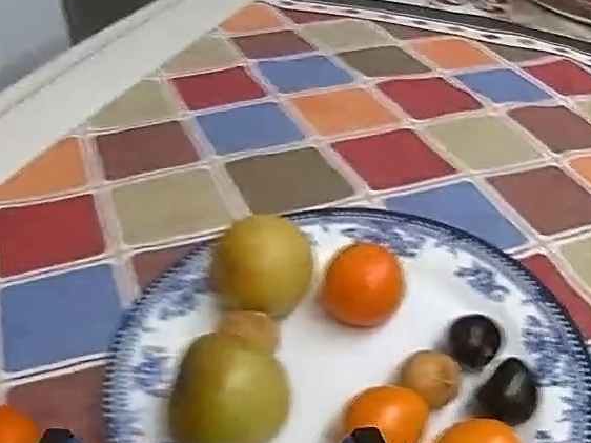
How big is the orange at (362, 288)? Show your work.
Real size ≈ 3.8 cm
Opposite edges: (353, 325), (375, 245)
Size in pixels = √((375 - 353)² + (325 - 245)²) = 83 px
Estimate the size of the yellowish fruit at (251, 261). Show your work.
Real size ≈ 4.5 cm
Opposite edges: (214, 255), (312, 273)
Size in pixels = √((312 - 214)² + (273 - 255)²) = 100 px
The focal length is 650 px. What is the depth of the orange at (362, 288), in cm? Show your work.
Depth = focal length · real size / size in pixels = 650 · 3.8 / 83 = 29.8 cm
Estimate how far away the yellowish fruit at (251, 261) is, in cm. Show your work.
Depth = focal length · real size / size in pixels = 650 · 4.5 / 100 = 29.2 cm
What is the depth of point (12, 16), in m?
1.120
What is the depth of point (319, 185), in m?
0.400
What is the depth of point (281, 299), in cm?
29.1
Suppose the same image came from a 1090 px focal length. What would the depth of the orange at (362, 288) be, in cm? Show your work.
Depth = focal length · real size / size in pixels = 1090 · 3.8 / 83 = 49.9 cm
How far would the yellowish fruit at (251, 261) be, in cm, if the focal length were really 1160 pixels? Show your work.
Depth = focal length · real size / size in pixels = 1160 · 4.5 / 100 = 52.2 cm
